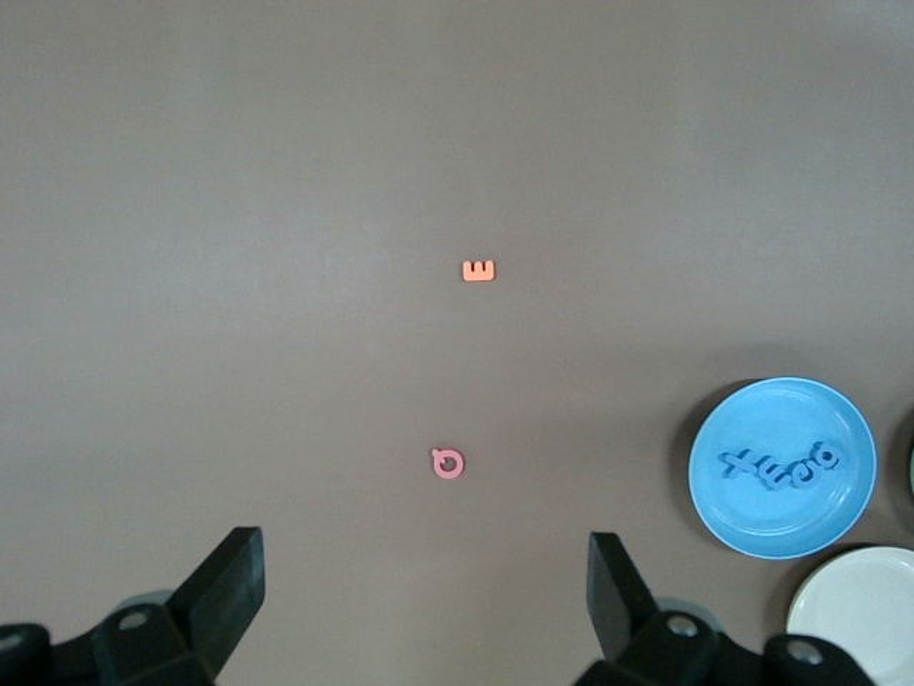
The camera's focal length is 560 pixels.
width across the round blue plate @ [713, 493] (inches)	7.8
depth to the brown bench @ [286, 172] (inches)	23.1
